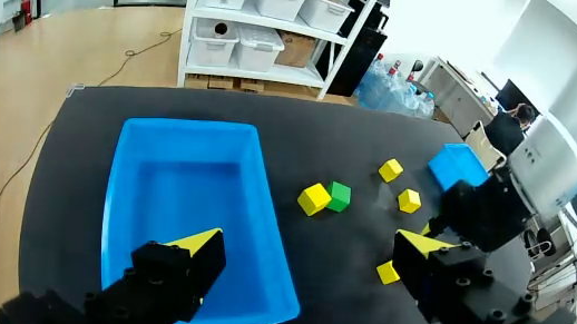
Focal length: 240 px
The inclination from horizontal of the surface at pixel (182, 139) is 89 degrees.
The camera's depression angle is 47 degrees.
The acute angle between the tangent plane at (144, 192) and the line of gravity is 88 degrees.
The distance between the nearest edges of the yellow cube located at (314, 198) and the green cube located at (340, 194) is 1.0 centimeters.
